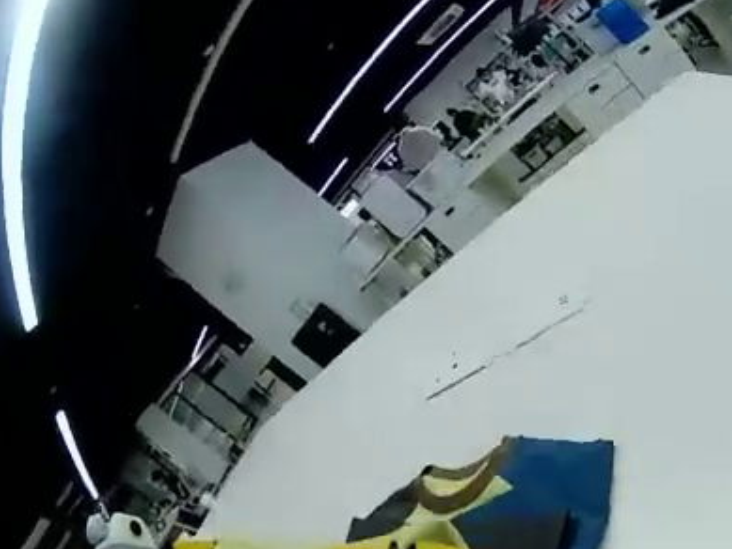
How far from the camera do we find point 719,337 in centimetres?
21.0

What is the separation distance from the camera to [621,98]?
1.644m

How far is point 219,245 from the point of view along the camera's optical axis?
314.4 cm

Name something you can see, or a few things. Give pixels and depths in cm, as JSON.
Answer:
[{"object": "garment", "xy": [514, 525], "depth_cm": 24.3}]

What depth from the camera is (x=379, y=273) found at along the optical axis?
2.980 metres

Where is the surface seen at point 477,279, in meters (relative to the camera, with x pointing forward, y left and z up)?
(0.819, -0.233, -0.006)

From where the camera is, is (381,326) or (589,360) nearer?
(589,360)

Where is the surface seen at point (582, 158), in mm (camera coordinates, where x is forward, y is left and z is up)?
(809, -492, 295)

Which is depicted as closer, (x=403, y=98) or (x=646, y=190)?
(x=646, y=190)

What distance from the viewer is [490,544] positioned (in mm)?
246

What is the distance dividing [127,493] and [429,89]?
296.39 inches

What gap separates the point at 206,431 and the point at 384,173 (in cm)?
524.9

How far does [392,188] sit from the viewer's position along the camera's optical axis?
252.4 centimetres

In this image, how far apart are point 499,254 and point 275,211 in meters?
2.767

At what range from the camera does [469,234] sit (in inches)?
92.36

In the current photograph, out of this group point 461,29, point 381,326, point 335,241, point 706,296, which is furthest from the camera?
point 461,29

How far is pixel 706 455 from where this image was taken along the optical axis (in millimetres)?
158

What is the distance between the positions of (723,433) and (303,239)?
10.647 ft
